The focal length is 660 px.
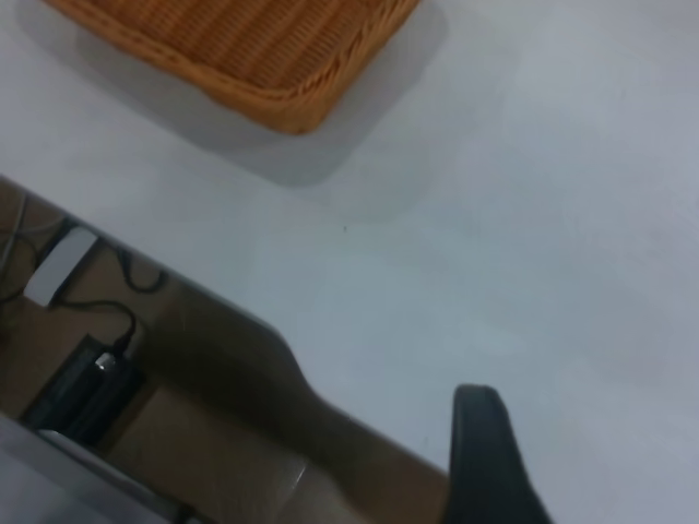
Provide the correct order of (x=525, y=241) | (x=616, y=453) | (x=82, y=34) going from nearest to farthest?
(x=616, y=453)
(x=525, y=241)
(x=82, y=34)

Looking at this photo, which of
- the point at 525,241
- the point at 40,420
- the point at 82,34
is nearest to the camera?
the point at 525,241

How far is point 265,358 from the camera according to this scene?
1.145m

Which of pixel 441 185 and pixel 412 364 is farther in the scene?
pixel 441 185

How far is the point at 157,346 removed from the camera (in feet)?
3.812

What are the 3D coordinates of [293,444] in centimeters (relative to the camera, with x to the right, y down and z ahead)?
(-8.4, 29.3, 109.5)

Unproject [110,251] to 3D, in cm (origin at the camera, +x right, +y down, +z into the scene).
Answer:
(-43.1, -2.8, 123.4)

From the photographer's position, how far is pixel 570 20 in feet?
1.660

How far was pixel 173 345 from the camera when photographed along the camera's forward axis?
116.1 cm

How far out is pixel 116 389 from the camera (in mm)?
1092

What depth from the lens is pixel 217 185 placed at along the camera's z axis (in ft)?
1.491

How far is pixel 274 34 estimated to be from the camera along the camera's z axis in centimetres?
47.8

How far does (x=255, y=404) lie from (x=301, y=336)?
738 mm

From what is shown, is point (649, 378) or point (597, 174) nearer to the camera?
point (649, 378)

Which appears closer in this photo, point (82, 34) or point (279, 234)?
point (279, 234)

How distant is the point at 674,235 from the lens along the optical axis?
44.2cm

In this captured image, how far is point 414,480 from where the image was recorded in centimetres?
107.1

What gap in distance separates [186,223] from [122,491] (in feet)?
1.253

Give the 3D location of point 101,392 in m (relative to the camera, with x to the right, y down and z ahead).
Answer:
(-0.396, 0.205, 1.091)

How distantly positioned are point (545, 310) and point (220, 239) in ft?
0.706

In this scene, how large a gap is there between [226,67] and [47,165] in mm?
140

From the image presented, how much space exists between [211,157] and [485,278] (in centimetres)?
20.4

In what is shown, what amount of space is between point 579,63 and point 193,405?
33.53 inches
